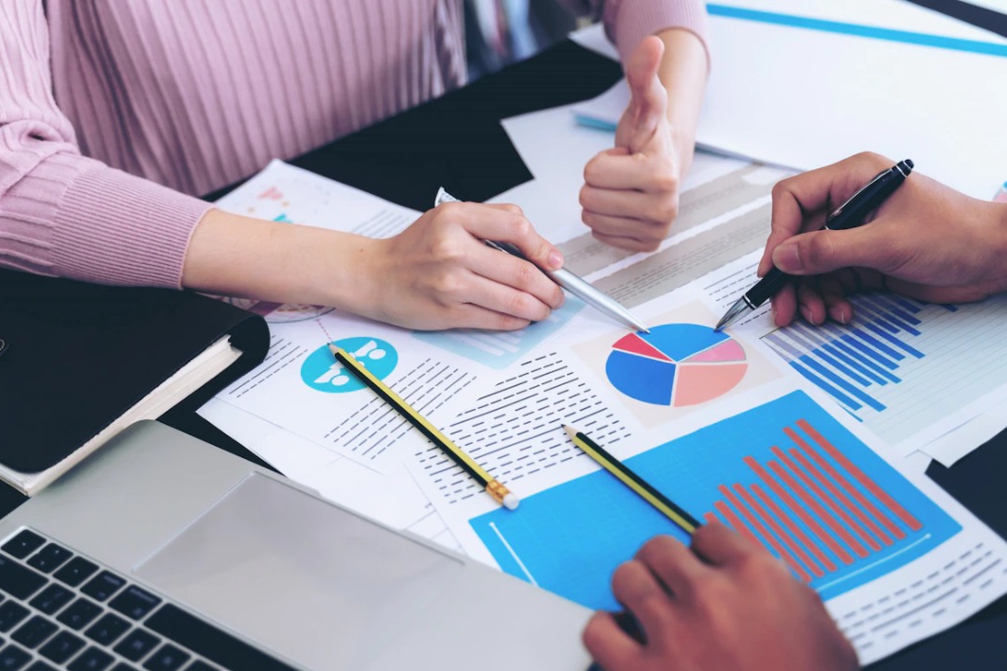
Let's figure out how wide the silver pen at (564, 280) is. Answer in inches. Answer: 0.3 inches, roughly.
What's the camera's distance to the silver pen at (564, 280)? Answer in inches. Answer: Approximately 20.8 inches.
